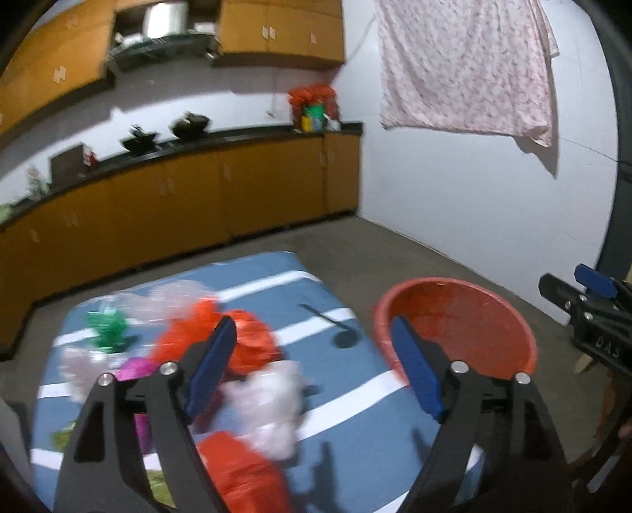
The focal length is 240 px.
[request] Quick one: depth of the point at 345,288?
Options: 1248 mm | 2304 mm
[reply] 1248 mm
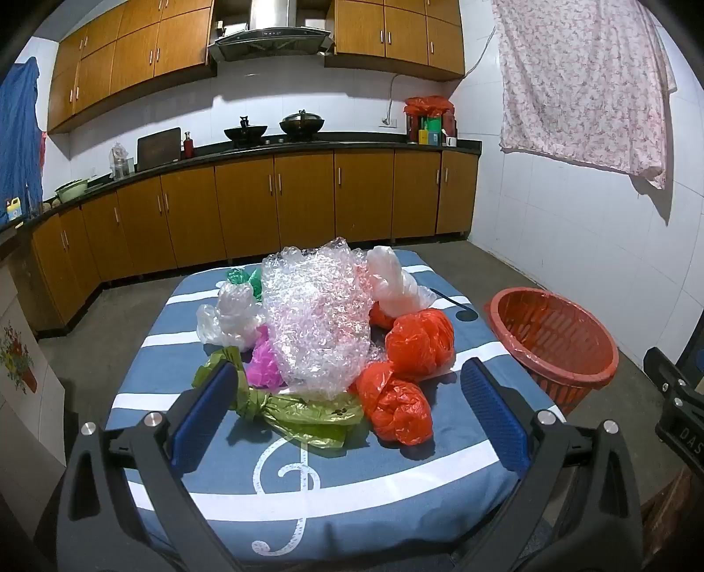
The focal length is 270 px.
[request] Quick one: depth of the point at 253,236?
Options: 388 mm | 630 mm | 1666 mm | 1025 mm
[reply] 1666 mm
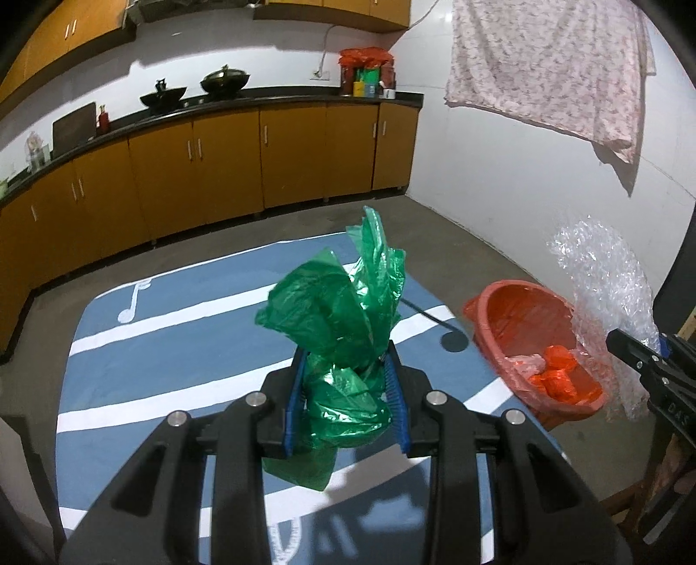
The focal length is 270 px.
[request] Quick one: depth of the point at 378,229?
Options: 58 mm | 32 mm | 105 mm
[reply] 105 mm
